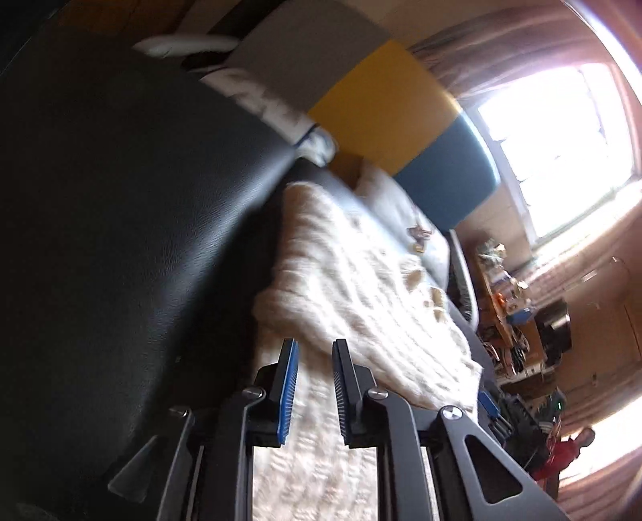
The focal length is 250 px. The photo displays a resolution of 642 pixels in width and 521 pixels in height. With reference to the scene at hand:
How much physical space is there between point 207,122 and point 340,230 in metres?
0.21

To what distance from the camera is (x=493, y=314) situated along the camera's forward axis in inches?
38.09

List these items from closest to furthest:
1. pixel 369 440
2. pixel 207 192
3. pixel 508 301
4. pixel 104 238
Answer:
1. pixel 369 440
2. pixel 104 238
3. pixel 207 192
4. pixel 508 301

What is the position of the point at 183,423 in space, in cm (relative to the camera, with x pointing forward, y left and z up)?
(6.1, 4.2, -4.6)

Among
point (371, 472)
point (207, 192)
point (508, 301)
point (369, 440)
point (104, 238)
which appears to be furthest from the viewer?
point (508, 301)

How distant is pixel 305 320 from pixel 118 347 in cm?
11.9

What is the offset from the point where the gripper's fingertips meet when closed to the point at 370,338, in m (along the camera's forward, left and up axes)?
(0.062, -0.044, -0.013)

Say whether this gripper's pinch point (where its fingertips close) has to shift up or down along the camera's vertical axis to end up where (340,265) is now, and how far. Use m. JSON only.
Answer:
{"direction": "up", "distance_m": 0.047}

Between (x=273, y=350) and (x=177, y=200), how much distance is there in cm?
13.8

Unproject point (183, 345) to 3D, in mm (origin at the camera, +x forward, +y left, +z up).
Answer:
(134, 82, -41)

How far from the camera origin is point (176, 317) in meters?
0.14

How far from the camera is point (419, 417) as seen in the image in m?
0.07

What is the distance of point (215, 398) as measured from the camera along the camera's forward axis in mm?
132

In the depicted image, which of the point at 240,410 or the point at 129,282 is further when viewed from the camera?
the point at 129,282

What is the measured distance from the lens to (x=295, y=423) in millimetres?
133

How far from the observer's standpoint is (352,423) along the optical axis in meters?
0.07

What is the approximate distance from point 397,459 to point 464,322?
0.60m

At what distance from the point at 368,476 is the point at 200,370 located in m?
0.15

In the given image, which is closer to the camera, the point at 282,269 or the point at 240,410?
the point at 240,410

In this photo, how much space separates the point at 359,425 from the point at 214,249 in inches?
6.22

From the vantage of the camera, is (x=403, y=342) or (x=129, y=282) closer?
(x=129, y=282)

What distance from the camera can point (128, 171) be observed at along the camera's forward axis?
0.475 ft

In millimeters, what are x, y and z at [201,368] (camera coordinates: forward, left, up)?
(135, 71, -55)

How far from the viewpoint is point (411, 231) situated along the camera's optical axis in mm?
733

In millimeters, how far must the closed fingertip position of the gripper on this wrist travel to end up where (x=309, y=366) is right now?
35

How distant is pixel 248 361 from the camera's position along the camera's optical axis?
0.16m

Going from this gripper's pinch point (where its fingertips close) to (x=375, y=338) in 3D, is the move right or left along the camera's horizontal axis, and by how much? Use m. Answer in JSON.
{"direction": "right", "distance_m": 0.049}
